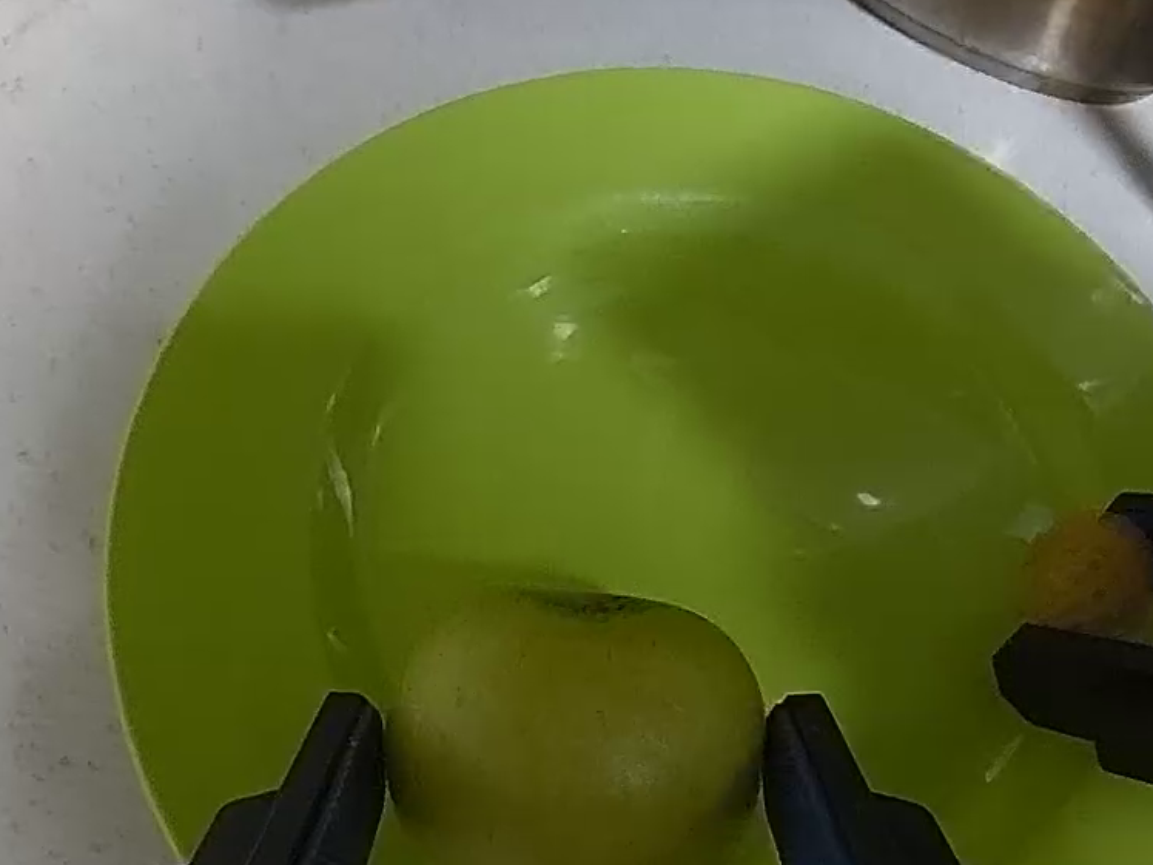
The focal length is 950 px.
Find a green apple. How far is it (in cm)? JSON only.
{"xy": [571, 739], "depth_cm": 10.1}
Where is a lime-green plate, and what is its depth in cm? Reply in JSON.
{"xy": [742, 350], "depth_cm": 19.1}
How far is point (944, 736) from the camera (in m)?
0.15
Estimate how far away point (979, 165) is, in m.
0.20
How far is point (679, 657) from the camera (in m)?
0.11
